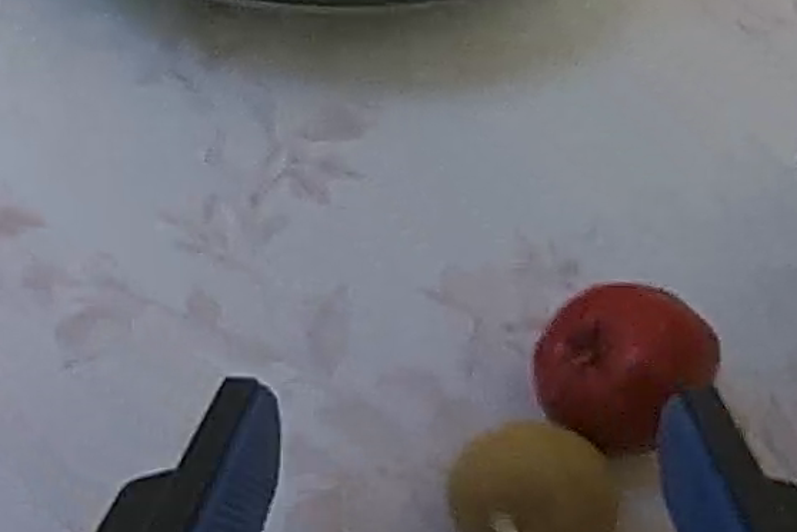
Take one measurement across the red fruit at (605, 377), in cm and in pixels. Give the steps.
Real size ≈ 2.9 cm
Edges: (561, 426), (677, 298)
Size in the image = √((677 - 561)² + (426 - 298)²) = 173 px
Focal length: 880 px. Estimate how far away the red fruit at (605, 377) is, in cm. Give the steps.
Distance from the camera = focal length × real size / size in the image = 880 × 2.9 / 173 = 14.8 cm
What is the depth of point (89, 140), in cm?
16.5
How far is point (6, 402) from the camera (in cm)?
13.4
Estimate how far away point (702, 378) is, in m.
0.143
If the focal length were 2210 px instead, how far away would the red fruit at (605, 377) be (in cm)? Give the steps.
Distance from the camera = focal length × real size / size in the image = 2210 × 2.9 / 173 = 37.0 cm
